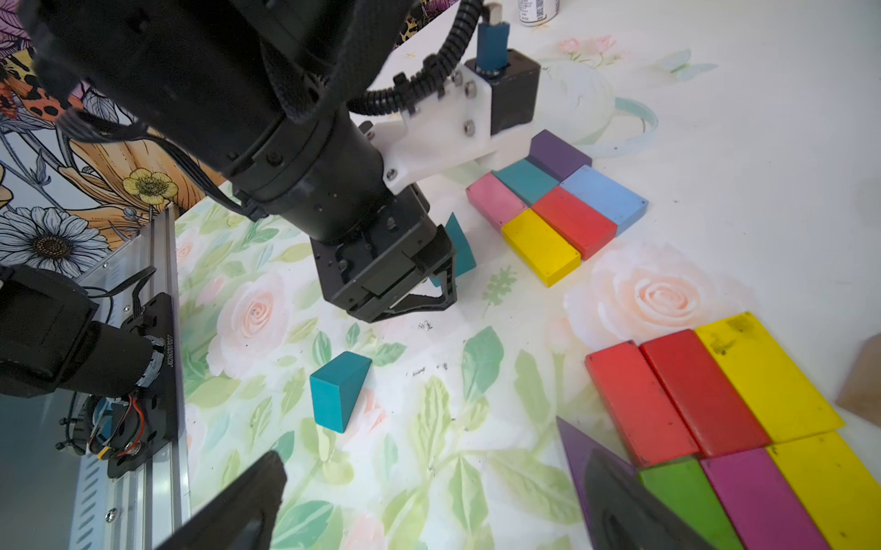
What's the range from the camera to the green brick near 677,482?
151 mm
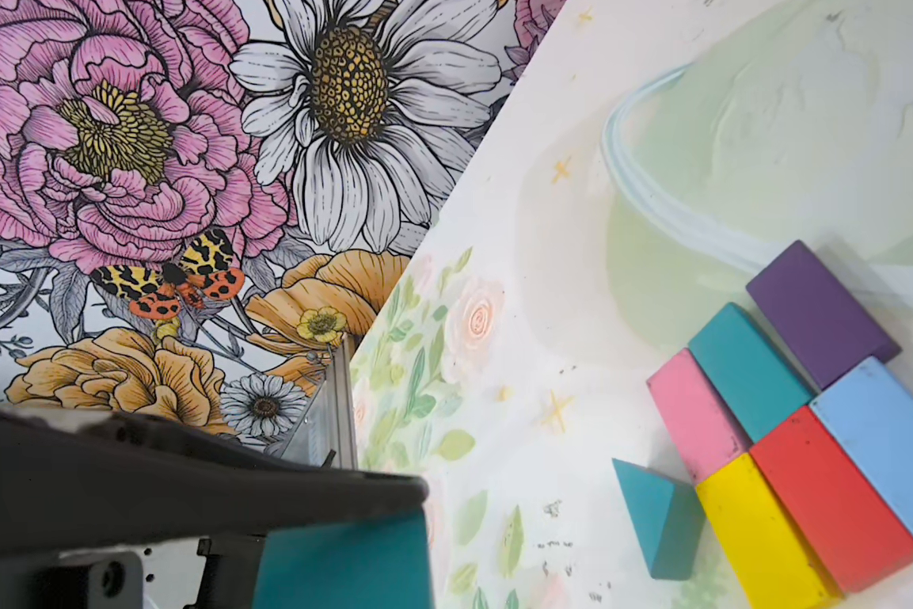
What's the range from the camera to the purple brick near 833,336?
216 mm
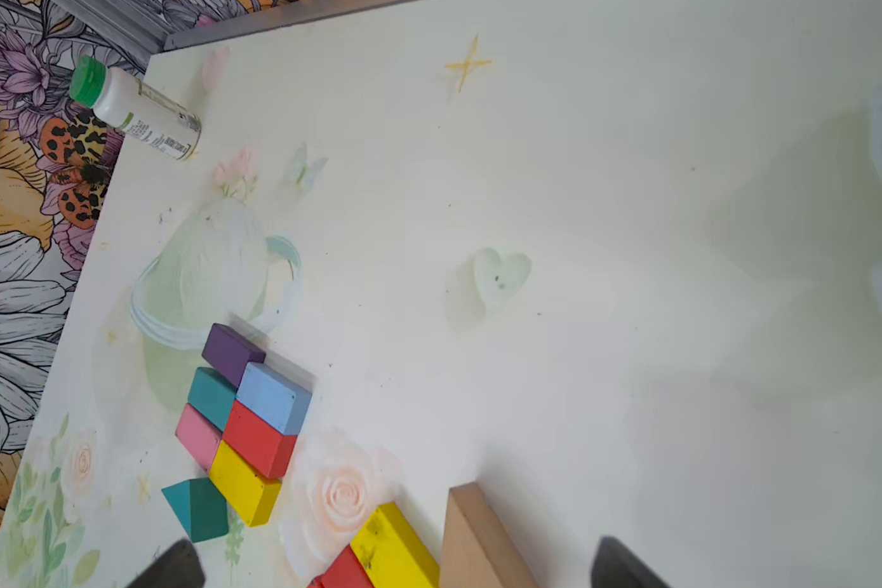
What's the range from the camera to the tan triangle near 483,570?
182 mm
